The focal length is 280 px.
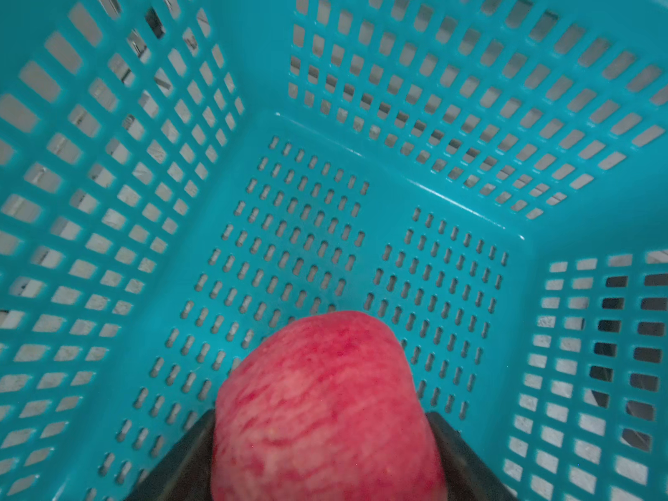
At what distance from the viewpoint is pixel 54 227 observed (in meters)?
0.09

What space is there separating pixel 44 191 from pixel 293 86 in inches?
4.95

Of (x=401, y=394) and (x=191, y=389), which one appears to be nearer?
(x=401, y=394)

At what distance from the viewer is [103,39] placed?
86 mm

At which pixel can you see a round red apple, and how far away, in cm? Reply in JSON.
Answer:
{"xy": [328, 407], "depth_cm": 6.6}

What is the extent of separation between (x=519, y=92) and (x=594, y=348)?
0.12 metres

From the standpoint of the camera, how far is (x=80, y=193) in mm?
94

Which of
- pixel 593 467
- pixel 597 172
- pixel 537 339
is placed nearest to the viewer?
pixel 593 467

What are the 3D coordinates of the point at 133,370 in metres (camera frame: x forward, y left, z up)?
(0.138, 0.102, -0.057)

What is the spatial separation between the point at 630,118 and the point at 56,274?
231mm

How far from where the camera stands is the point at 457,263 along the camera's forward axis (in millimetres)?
176

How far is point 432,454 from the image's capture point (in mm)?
73

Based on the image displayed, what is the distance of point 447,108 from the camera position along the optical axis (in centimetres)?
14.8

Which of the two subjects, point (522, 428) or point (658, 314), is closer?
point (658, 314)

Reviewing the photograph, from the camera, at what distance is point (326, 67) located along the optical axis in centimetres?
14.5

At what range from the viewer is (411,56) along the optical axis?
0.439 ft

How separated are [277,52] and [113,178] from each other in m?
0.10

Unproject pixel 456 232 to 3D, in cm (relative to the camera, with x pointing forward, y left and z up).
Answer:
(18.0, -7.7, 1.0)

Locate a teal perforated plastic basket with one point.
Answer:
(414, 87)
